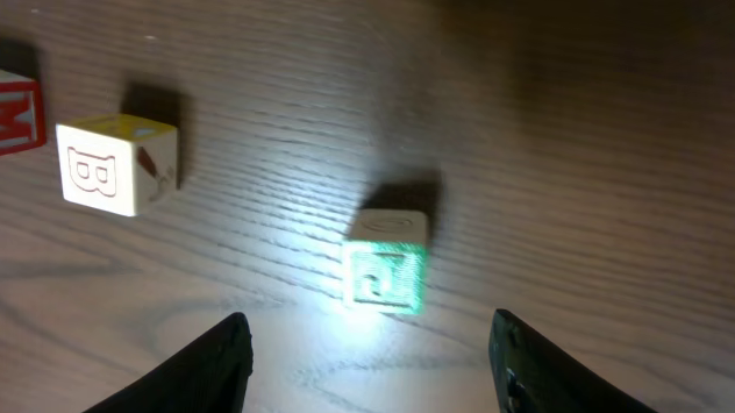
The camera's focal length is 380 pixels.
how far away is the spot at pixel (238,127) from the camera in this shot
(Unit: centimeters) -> 15.3
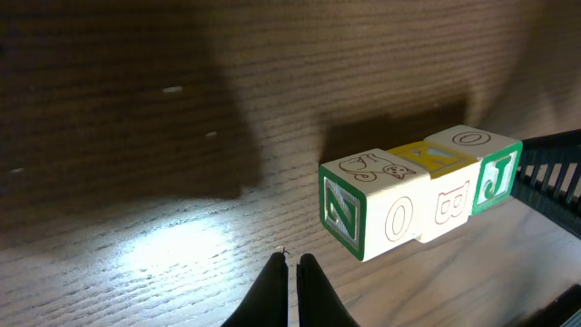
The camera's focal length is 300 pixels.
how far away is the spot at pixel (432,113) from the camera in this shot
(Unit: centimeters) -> 14.3
